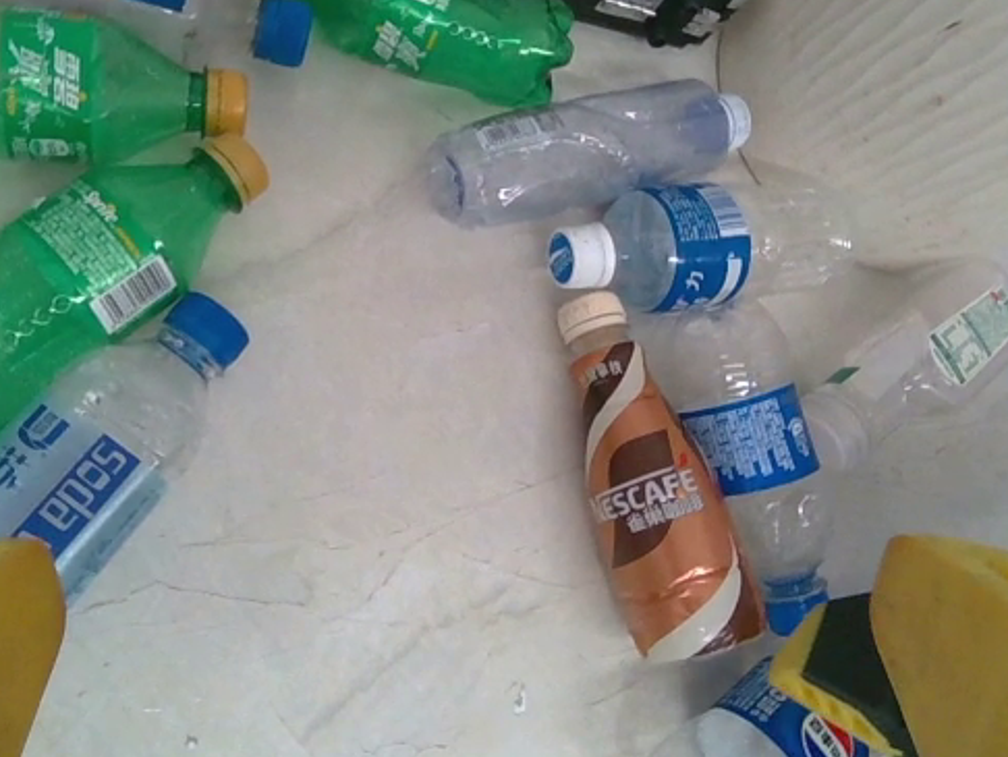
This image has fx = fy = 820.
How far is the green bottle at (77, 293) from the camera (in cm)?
29.3
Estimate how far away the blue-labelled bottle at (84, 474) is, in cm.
28.0
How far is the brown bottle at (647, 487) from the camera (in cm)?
34.7
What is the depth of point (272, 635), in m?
0.328
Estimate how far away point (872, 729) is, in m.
0.281
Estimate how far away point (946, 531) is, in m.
0.458
